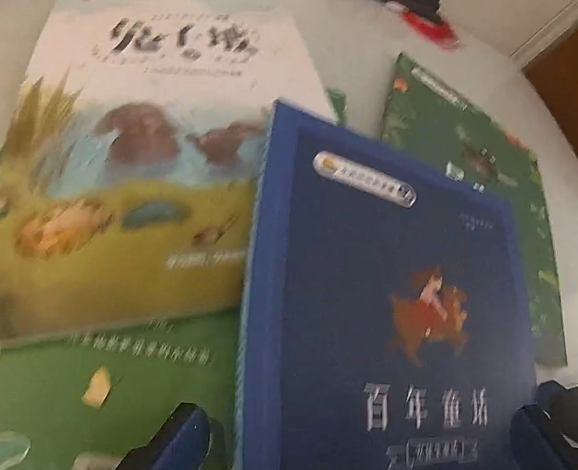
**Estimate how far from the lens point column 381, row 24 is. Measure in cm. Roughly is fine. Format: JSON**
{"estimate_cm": 33}

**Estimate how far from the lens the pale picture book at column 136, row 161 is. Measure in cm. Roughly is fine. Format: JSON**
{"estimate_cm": 15}

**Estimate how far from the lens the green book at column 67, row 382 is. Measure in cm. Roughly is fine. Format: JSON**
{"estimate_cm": 10}

